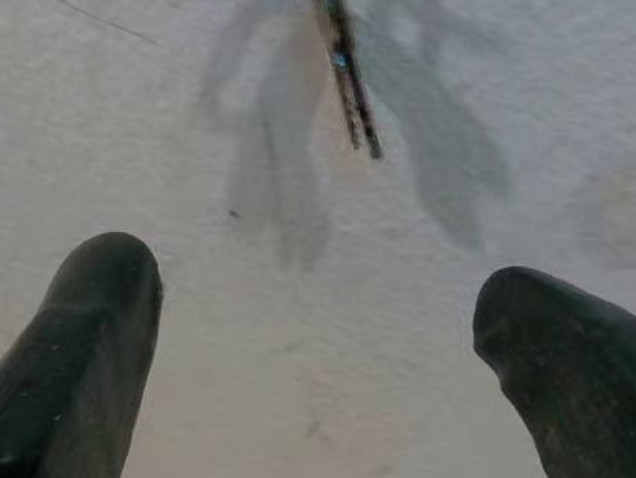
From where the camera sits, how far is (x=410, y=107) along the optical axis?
0.576ft

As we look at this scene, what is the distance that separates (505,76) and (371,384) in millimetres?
120

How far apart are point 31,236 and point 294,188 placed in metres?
0.11

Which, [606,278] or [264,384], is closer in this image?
[606,278]

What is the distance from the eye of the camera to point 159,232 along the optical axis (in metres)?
0.20

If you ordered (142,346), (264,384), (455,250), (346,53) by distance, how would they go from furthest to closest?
1. (264,384)
2. (455,250)
3. (346,53)
4. (142,346)

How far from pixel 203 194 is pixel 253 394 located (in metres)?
0.09

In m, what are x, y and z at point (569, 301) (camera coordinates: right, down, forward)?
(0.036, 0.009, 0.082)

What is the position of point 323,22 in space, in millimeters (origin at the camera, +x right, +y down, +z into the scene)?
(2, -64, 168)

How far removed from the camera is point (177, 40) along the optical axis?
0.18 metres

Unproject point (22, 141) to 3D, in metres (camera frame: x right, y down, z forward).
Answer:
(-0.105, -0.035, 0.196)

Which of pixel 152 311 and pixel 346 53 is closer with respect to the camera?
pixel 152 311

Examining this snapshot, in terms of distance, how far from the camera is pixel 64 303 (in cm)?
7.4

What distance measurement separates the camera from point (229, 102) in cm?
18.2

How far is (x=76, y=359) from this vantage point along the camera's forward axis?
0.07 m

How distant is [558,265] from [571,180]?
0.096 feet

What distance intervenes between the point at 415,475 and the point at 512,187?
0.13m

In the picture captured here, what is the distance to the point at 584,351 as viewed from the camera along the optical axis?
0.247ft

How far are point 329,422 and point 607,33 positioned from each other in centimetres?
16.6

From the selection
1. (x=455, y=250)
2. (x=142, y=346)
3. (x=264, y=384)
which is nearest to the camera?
(x=142, y=346)

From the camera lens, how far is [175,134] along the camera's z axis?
189 mm

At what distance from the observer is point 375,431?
226mm

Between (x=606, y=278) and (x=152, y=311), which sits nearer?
(x=152, y=311)
